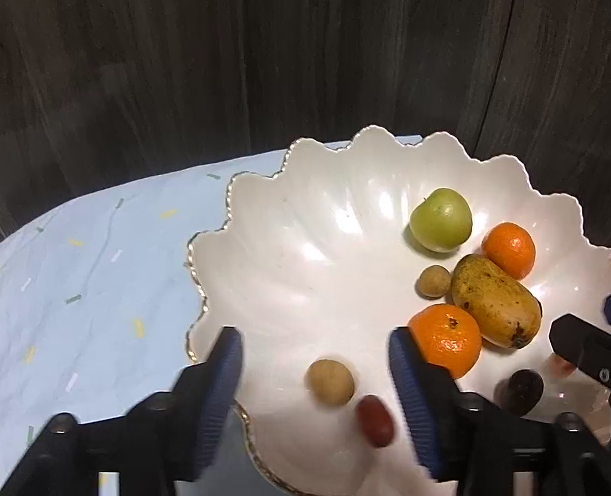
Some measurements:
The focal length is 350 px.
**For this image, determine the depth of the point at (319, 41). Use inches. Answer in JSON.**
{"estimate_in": 16.5}

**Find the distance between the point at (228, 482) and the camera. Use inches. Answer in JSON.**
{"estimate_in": 6.3}

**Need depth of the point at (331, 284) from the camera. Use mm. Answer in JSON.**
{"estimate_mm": 248}

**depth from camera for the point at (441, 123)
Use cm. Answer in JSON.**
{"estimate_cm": 39.4}

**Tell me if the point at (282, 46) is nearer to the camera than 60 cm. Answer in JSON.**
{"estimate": true}

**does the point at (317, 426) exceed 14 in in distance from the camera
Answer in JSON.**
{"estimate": false}

